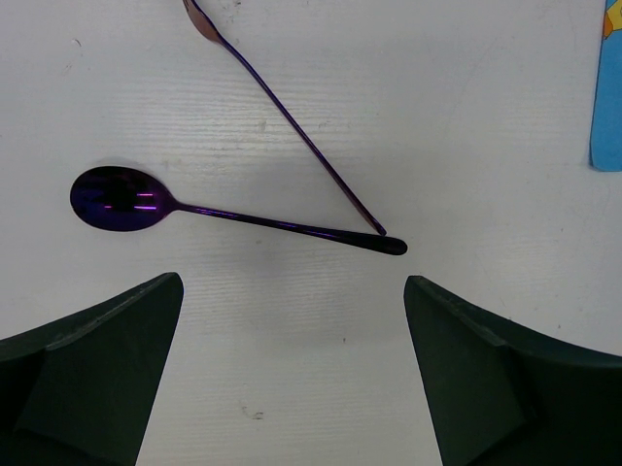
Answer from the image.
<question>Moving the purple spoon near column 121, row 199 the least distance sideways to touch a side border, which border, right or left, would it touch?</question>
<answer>left</answer>
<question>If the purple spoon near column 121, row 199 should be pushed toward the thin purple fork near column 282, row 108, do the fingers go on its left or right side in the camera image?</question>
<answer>left</answer>
